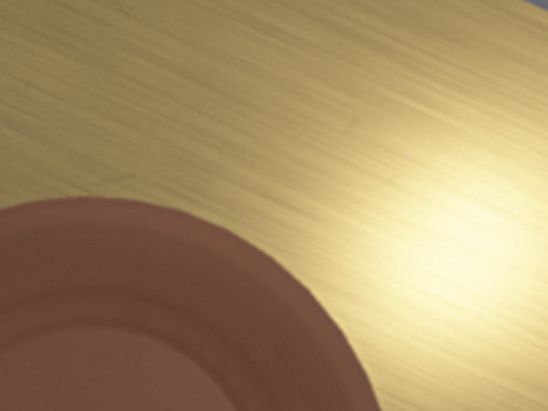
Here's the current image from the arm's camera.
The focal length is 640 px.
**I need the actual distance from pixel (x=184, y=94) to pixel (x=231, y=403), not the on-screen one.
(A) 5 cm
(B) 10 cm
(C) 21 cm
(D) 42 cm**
(B)

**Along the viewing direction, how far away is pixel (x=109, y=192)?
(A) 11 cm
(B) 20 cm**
(B)

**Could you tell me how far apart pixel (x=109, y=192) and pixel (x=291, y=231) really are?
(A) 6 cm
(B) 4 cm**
(A)

